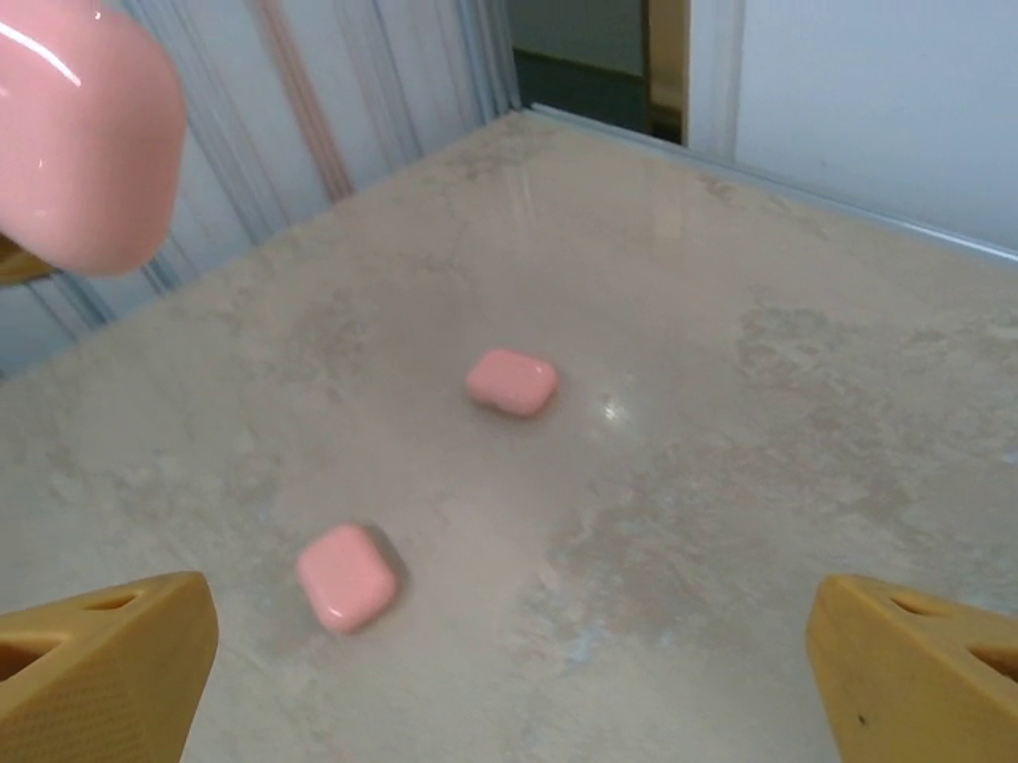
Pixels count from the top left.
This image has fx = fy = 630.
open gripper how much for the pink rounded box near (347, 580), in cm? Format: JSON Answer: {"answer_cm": 4.4}
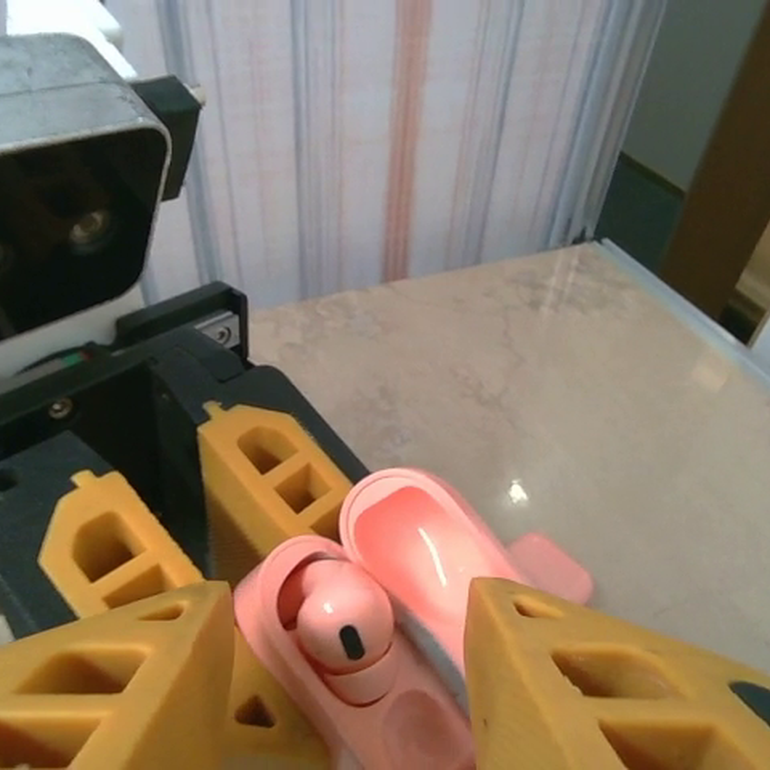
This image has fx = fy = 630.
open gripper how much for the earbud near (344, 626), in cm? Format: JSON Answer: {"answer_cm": 1.5}
